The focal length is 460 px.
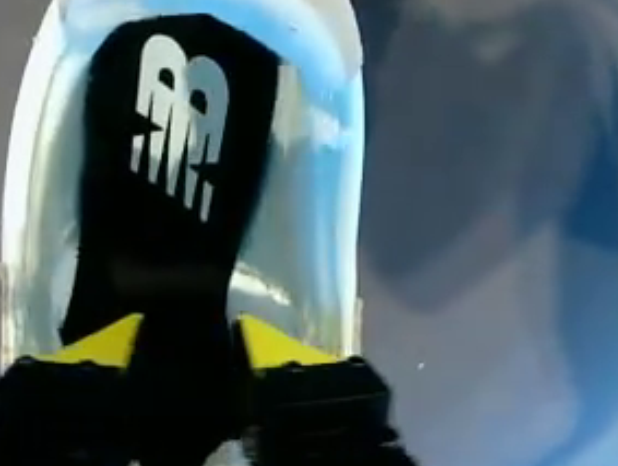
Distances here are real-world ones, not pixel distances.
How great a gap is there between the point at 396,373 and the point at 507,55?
0.592 ft

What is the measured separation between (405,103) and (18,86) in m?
0.163

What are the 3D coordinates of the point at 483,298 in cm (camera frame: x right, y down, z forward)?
(10.3, 4.1, 25.6)

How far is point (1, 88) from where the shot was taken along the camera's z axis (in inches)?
5.76

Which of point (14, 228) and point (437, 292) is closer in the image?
point (14, 228)

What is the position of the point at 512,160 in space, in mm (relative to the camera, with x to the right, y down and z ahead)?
(106, -32, 220)

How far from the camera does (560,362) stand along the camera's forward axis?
12.44 inches

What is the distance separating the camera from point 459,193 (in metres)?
0.219

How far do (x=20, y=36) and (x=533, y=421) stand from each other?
1.473 feet

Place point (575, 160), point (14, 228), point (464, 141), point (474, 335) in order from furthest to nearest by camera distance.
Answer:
point (474, 335)
point (575, 160)
point (464, 141)
point (14, 228)

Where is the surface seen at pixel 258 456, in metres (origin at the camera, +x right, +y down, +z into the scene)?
(-0.007, 0.040, 0.075)

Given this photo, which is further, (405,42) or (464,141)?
(464,141)

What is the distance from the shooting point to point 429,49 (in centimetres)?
18.4

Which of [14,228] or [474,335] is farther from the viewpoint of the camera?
[474,335]

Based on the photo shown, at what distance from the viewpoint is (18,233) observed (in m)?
0.093

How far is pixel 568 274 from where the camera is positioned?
0.893 feet

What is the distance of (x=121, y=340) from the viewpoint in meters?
0.095

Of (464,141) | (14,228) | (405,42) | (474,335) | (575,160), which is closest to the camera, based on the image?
(14,228)

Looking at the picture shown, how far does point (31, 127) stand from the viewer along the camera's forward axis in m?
0.085

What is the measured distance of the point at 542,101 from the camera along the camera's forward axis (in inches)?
8.31

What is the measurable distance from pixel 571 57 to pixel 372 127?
0.410 ft

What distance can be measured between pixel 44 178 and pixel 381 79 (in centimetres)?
13.9

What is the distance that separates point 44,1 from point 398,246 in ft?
0.625
